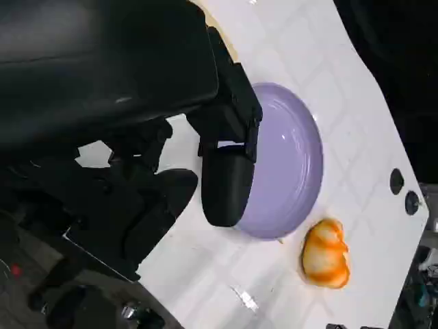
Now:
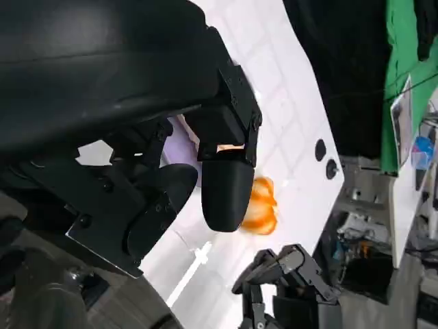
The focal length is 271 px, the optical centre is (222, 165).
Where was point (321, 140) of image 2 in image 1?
[396, 169]
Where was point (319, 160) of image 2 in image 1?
[395, 193]
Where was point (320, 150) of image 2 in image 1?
[396, 181]
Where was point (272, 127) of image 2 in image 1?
[337, 160]
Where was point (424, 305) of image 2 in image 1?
out of view
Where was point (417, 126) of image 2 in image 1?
out of view
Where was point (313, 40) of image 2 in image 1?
[376, 59]
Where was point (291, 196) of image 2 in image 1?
[364, 238]
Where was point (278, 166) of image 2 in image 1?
[347, 205]
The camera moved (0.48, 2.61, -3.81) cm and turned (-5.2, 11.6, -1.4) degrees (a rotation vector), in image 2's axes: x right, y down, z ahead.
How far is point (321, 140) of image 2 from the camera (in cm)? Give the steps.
Match in image 1: (396, 169)
Lens distortion: small
With the camera's turn undone = (396, 169) rotated by (5.2, -11.6, 1.4) degrees = (327, 148)
Parallax in y = 148 - 140 = 8 px, too small to triangulate
Depth by eye ≈ 67.1 cm
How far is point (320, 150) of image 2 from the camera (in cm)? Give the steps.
Match in image 1: (396, 181)
Lens distortion: small
With the camera's turn undone = (396, 181) rotated by (5.2, -11.6, 1.4) degrees = (326, 159)
Parallax in y = 159 - 150 = 9 px, too small to triangulate
Depth by eye ≈ 67.1 cm
